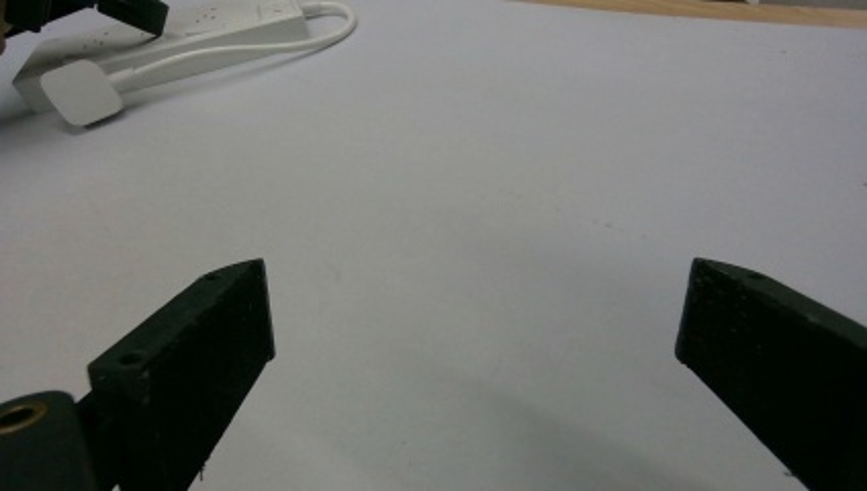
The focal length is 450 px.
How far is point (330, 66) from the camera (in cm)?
33.3
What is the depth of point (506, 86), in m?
0.280
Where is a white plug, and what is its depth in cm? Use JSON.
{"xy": [80, 95], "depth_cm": 29.8}
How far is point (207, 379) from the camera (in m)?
0.071
